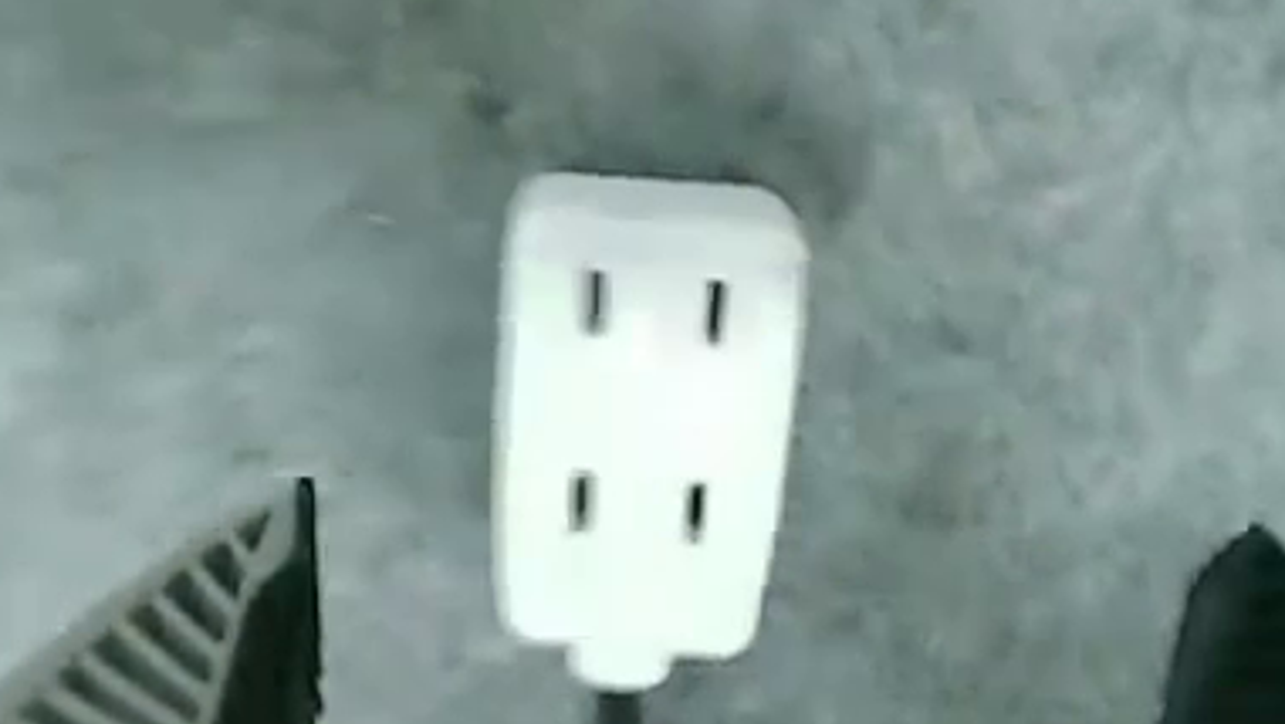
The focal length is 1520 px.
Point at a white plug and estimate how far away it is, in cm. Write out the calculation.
Location: (650, 326)
Edge pixels: (498, 426), (789, 442)
Size in the image = √((789 − 498)² + (442 − 426)²) = 291 px
Actual size ≈ 3.2 cm
Distance = focal length × actual size / size in the image = 1520 × 3.2 / 291 = 16.7 cm
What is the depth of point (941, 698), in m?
0.189
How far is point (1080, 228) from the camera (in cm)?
17.2
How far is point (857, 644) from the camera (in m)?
0.189
